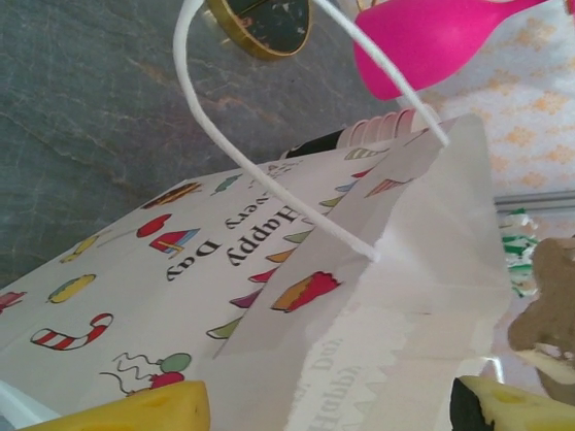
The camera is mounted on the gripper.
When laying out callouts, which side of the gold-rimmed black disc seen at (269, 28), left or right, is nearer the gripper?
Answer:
Right.
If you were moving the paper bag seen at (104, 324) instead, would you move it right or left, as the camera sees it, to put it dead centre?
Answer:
Right.
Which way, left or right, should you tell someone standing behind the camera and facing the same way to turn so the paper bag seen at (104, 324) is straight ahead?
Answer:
Left.
